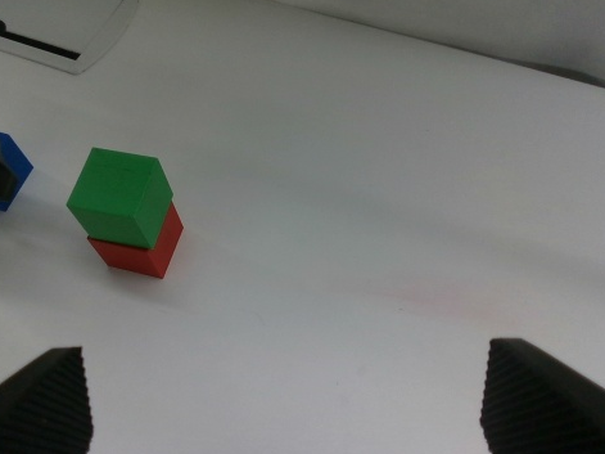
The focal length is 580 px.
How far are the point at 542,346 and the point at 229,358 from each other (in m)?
0.228

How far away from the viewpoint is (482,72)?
56.4 centimetres

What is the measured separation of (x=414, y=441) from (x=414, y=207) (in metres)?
0.187

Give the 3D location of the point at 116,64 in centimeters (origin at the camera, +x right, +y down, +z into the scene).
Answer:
(-18.8, -16.3, 57.7)

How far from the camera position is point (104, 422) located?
1.346 feet

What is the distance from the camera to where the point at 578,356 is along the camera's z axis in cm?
43.1

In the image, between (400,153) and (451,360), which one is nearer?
(451,360)

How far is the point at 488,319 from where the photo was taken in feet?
1.460

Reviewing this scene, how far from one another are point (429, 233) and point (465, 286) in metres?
0.052

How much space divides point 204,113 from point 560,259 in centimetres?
33.1

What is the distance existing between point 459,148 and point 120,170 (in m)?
0.292

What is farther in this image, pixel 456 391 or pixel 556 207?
pixel 556 207

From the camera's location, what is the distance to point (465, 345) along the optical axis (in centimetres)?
43.6

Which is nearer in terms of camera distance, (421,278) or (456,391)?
(456,391)

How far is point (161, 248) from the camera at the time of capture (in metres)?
0.451

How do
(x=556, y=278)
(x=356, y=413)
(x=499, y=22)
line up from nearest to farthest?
(x=356, y=413) → (x=556, y=278) → (x=499, y=22)

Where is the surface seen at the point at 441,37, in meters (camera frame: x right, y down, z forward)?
(0.137, -0.187, 0.589)

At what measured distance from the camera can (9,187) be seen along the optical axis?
0.478 m

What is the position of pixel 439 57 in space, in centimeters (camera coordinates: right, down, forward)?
(13.2, -16.4, 57.5)

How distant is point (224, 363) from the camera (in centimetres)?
43.0

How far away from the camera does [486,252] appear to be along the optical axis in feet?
1.549

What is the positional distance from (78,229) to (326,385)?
24.5 centimetres

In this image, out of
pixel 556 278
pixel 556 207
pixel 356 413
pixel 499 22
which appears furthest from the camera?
pixel 499 22
